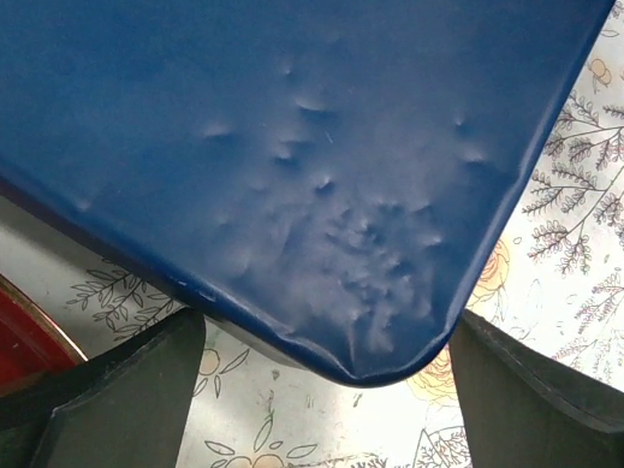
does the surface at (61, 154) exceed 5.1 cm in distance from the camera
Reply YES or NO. YES
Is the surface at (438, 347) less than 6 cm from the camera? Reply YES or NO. NO
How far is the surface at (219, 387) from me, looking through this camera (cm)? 16.6 cm
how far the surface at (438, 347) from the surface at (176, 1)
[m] 0.105 m
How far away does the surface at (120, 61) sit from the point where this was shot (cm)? 12.3 cm
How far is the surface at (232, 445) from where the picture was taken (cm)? 16.4 cm
